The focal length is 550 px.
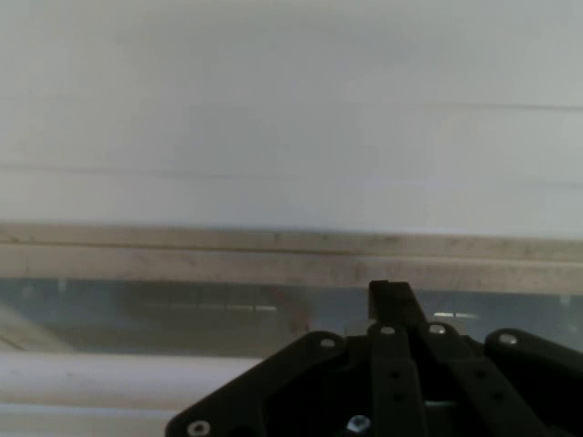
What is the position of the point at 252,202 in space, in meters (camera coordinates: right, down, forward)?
(-0.014, -0.005, 0.197)

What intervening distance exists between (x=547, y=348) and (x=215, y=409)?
0.258 ft

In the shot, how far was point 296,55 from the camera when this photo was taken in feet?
0.740

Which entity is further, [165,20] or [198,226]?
[165,20]

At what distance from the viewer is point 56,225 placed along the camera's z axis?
0.196m

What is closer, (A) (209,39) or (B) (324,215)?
(B) (324,215)

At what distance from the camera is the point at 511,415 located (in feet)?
0.319

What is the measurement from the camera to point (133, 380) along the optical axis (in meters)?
0.181

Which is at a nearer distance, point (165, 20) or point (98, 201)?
point (98, 201)

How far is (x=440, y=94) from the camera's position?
0.217 meters

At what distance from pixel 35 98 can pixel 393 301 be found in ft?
0.514

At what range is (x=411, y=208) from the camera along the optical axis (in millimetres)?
197

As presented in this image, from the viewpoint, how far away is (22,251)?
0.696ft

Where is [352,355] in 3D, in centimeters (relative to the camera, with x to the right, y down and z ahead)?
(1.5, 3.3, 13.3)

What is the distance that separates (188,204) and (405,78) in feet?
0.327

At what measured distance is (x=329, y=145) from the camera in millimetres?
208

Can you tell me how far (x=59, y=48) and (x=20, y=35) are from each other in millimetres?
19

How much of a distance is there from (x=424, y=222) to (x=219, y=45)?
11.1 cm

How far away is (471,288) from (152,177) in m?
0.132

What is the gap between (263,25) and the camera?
232mm

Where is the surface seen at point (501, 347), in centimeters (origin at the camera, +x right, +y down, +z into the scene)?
(5.0, 3.1, 13.2)
